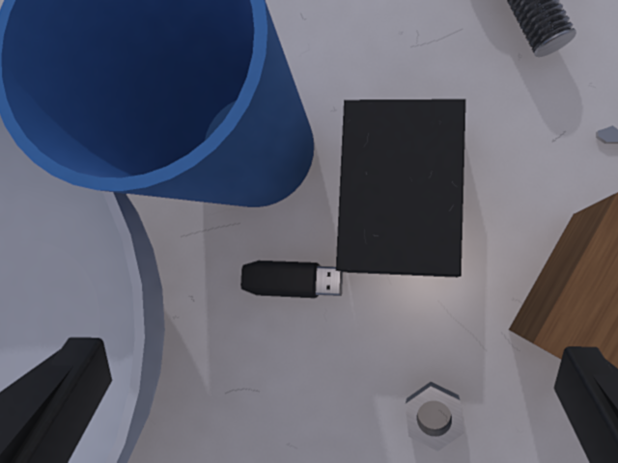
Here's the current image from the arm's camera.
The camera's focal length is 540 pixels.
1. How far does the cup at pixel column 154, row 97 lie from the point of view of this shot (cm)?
~18.9 centimetres
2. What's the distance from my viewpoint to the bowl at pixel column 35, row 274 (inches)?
~9.2 inches
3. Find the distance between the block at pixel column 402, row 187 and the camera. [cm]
~17.8 centimetres
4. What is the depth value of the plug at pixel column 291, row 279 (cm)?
~20.2 centimetres
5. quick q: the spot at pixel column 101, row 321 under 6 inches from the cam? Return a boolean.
false
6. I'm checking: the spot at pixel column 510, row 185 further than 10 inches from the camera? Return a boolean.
false
